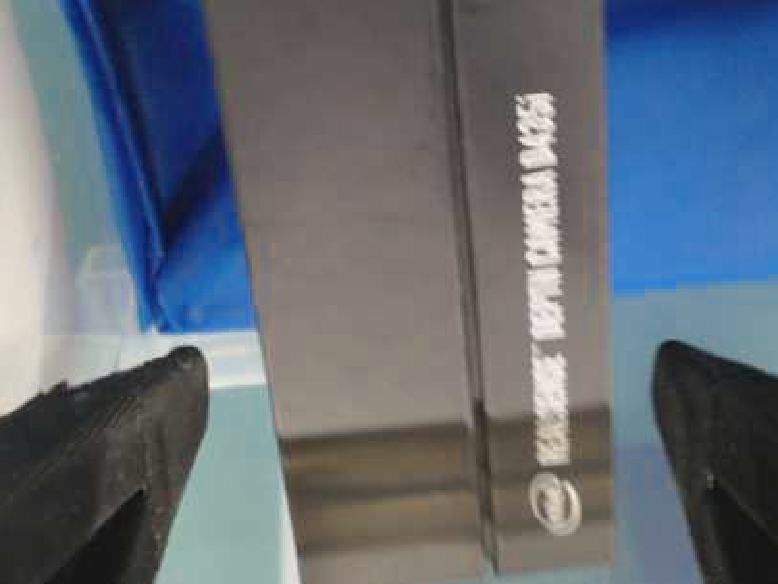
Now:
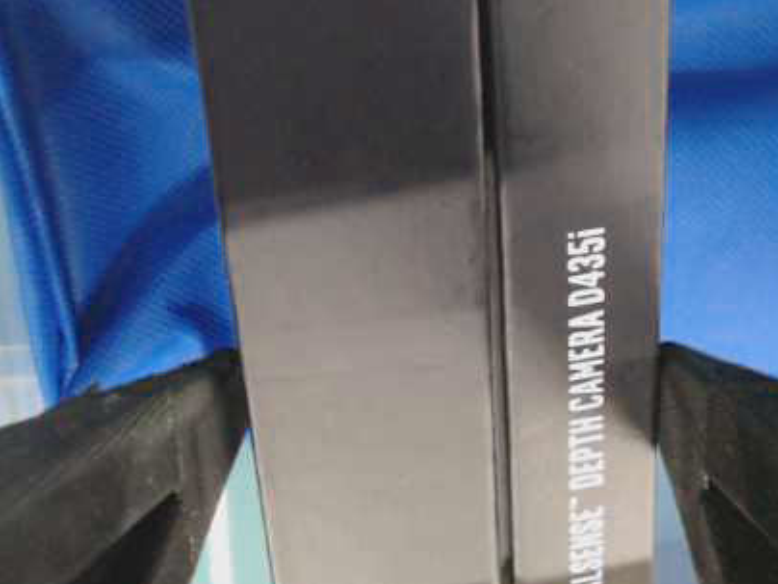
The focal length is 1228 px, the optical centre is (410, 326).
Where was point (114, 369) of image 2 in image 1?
[195, 258]
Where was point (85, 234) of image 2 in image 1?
[164, 133]
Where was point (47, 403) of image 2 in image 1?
[134, 287]
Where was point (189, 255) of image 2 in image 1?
hidden
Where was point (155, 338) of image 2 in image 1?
[228, 229]
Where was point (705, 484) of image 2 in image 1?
on the gripper
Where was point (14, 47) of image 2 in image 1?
out of view
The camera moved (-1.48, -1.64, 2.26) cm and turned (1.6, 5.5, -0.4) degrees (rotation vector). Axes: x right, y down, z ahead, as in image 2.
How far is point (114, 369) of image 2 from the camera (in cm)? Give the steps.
In image 1: (195, 258)
Lens distortion: small
With the camera's turn undone = (195, 258) rotated by (-1.6, -5.5, 0.4) degrees = (72, 289)
Parallax in y = 289 - 369 = -80 px
Pixels from centre = 289 - 326 = -37 px
Depth = (focal length * move down - pixels from centre * move ahead) / parallax = (1228 * (-1.64) - (-37) * 2.26) / (-80) = (-2013.92 - (-83.62)) / (-80) = -1930.3 / (-80) = 24.1 cm
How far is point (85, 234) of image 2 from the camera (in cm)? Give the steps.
In image 1: (164, 133)
Lens distortion: small
With the camera's turn undone = (164, 133) rotated by (-1.6, -5.5, 0.4) degrees = (41, 162)
Parallax in y = 162 - 234 = -72 px
Pixels from centre = 162 - 326 = -164 px
Depth = (focal length * move down - pixels from centre * move ahead) / parallax = (1228 * (-1.64) - (-164) * 2.26) / (-72) = (-2013.92 - (-370.64)) / (-72) = -1643.28 / (-72) = 22.8 cm
